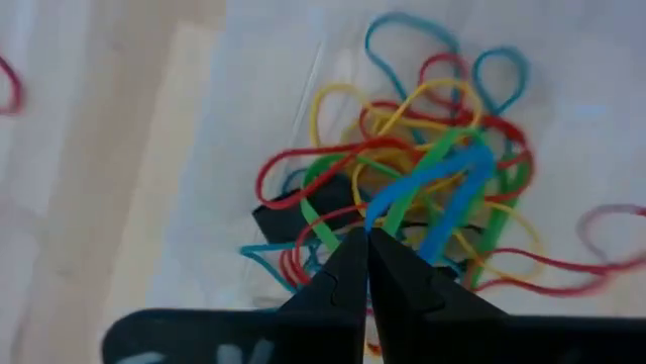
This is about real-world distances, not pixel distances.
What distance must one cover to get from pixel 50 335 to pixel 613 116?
340mm

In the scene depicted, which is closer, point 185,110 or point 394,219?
point 394,219

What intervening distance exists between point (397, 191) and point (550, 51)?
0.105 m

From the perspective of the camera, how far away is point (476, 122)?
0.475 feet

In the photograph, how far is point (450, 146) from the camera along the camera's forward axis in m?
0.136

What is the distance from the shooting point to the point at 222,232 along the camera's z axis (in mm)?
183

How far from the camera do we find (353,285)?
66mm

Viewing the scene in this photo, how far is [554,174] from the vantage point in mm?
159

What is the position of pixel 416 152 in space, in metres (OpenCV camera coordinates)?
(0.039, -0.014, 0.142)

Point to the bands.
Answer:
(424, 173)

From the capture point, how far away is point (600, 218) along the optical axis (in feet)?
0.521

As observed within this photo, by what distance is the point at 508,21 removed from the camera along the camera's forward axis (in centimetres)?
15.3

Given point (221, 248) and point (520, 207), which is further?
point (221, 248)

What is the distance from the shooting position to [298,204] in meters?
0.147

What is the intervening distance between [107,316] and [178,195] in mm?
92

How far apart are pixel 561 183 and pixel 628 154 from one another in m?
0.032

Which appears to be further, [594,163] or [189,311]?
[594,163]

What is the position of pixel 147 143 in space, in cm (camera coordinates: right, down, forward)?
(-10.0, -2.4, 18.2)
